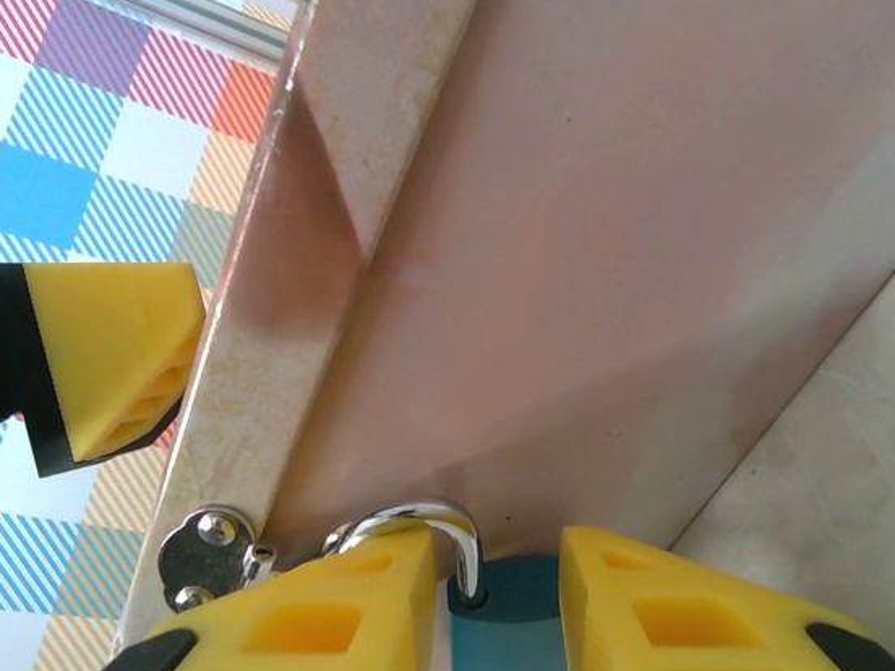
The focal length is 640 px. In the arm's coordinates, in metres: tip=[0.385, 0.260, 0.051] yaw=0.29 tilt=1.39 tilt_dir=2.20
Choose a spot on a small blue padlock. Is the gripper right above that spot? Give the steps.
Small blue padlock: at (505, 641)
Spot straight below the gripper: (495, 558)
Gap right in the image ≈ -0.011 m
Gap up in the image ≈ -0.007 m
Image right, in the arm's axes = (cos(yaw), sin(yaw)) = (cos(0.29), sin(0.29)) = (0.958, 0.286)
Image up, in the arm's axes = (-sin(yaw), cos(yaw)) = (-0.286, 0.958)
Move = gap right * image right + gap up * image up = -0.011 * (0.958, 0.286) + (-0.007) * (-0.286, 0.958) = (-0.009, -0.010) m
Goal = tip + move = (0.385, 0.260) + (-0.009, -0.010) = (0.376, 0.250) m
Distance to move = sqrt((-0.009)^2 + (-0.010)^2) = 0.013 m
Lined up (within 0.02 m)? 0.013 < 0.02, so yes
